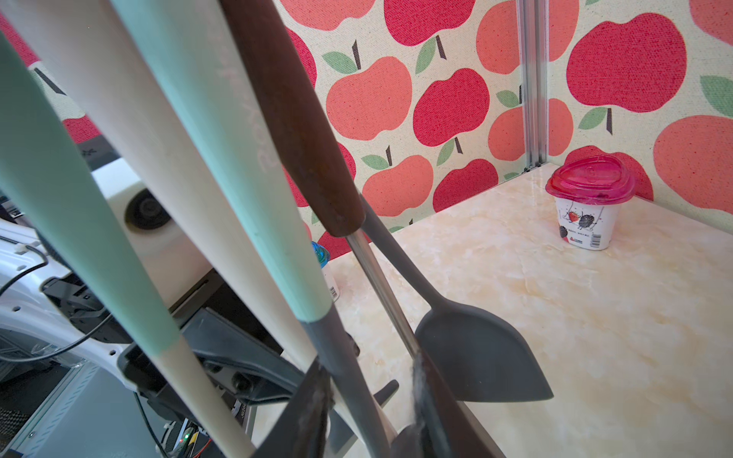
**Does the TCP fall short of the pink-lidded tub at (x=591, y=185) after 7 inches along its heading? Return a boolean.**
True

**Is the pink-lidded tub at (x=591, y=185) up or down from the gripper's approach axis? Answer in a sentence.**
Move down.

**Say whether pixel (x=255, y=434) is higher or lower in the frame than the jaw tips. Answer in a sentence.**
In the frame, pixel (x=255, y=434) appears lower than the jaw tips.

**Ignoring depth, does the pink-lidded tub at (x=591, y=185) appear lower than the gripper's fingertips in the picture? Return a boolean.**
False.

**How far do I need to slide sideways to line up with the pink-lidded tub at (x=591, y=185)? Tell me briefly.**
Around 11.8 inches right.

